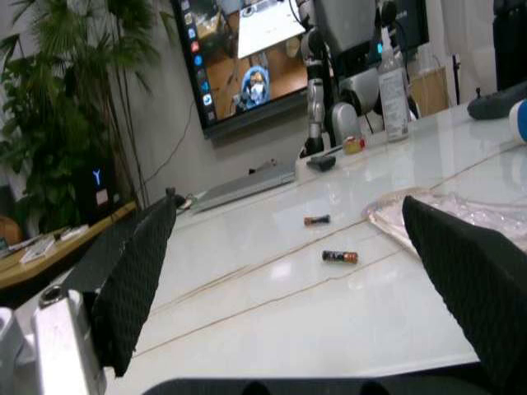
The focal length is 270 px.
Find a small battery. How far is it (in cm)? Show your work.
Pixel: (328, 255)
Edge pixels: (322, 256), (357, 257)
Apparent size = sqrt((357 - 322)**2 + (257 - 256)**2) = 35 px
Real size ~ 4.2 cm
Depth = focal length * real size / apparent size = 270 * 4.2 / 35 = 32.4 cm
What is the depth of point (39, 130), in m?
2.150
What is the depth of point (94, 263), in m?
0.077
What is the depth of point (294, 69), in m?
2.250
